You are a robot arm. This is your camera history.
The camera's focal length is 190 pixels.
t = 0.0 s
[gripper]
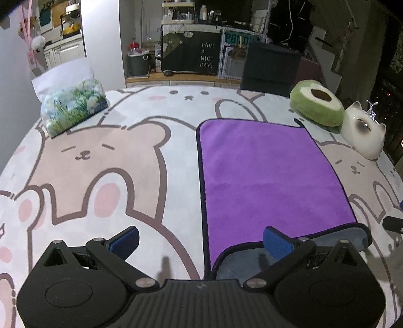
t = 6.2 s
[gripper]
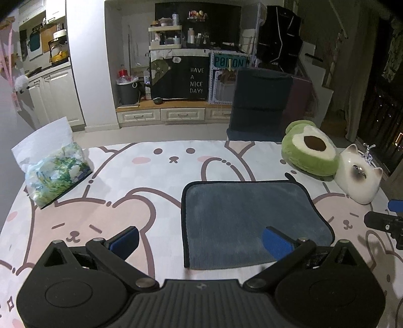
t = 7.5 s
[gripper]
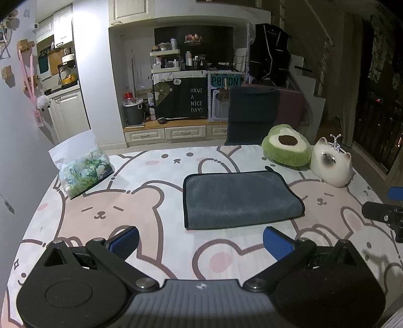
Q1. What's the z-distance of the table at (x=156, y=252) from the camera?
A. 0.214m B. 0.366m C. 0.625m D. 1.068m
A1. B.

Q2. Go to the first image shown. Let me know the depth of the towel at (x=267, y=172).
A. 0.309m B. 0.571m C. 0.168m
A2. A.

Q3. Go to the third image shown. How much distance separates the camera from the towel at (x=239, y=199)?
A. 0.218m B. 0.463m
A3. B.

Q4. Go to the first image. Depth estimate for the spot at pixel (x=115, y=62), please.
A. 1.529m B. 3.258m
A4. A.

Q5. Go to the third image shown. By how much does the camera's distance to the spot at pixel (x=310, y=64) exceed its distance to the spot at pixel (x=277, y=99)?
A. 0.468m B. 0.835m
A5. A.

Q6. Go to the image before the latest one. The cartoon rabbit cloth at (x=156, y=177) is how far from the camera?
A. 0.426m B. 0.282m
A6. A.

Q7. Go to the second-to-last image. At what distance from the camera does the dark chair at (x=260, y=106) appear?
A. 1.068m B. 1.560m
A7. A.

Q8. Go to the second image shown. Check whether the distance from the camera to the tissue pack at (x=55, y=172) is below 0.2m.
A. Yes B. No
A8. B.

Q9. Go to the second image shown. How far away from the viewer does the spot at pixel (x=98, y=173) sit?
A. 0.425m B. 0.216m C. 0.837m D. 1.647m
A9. A.

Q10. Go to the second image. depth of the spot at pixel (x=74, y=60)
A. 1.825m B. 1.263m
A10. B.

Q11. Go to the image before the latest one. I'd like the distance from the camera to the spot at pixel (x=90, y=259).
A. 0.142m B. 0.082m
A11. B.

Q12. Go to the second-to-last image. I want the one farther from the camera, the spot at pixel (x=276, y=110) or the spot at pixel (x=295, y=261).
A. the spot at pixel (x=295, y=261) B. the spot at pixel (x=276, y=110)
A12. B.

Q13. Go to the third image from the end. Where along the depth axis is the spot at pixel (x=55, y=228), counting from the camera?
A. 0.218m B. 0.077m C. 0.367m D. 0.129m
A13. A.

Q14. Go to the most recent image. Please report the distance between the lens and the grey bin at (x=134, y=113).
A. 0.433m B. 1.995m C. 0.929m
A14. B.

